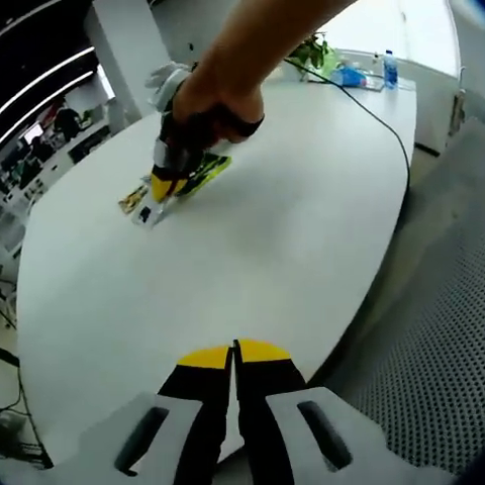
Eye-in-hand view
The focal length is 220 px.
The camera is 18.0 centimetres above the work surface.
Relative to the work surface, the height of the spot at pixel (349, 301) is 0.0 centimetres.
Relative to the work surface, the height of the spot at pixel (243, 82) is 15.1 centimetres.
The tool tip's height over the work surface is 5.7 centimetres.
